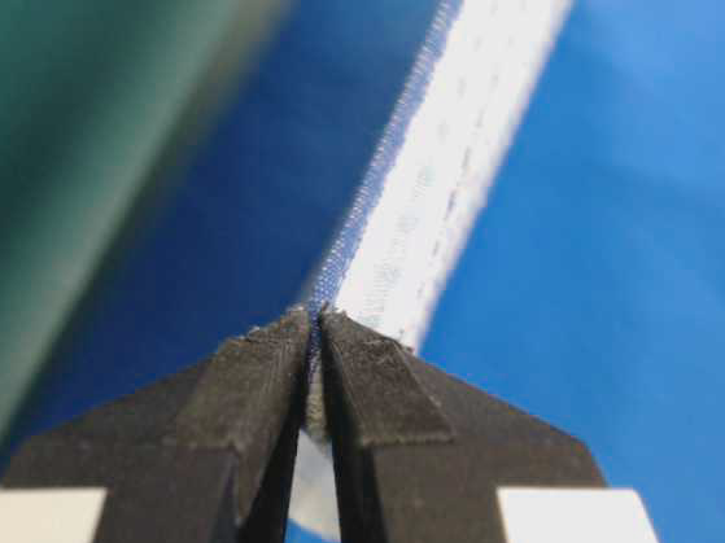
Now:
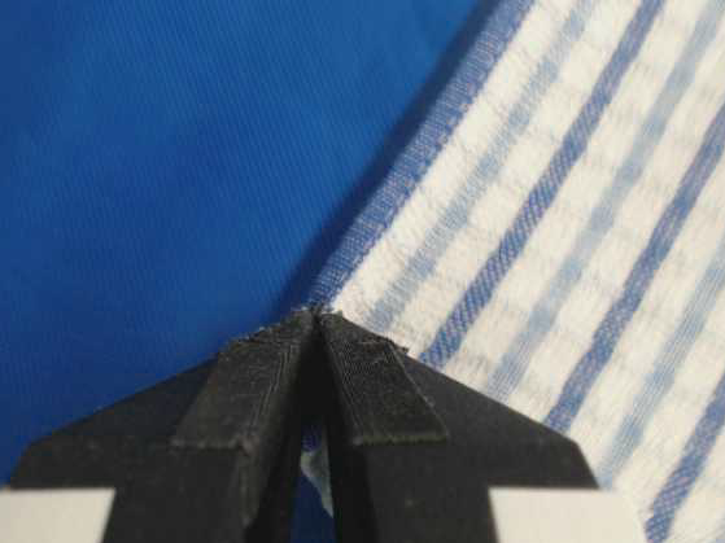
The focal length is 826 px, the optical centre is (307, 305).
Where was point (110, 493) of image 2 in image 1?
on the gripper
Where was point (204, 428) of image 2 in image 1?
on the gripper
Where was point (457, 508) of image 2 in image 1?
on the gripper
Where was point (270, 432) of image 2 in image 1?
on the gripper
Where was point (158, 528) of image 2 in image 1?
on the gripper
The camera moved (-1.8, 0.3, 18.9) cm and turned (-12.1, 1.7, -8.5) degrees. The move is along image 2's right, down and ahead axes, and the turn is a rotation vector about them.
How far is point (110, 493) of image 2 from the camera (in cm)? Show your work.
Match in image 1: it moves with the camera, so can't triangulate
Depth by eye: about 8.4 cm
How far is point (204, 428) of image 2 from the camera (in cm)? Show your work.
Match in image 1: it moves with the camera, so can't triangulate
Depth by eye: about 9.7 cm
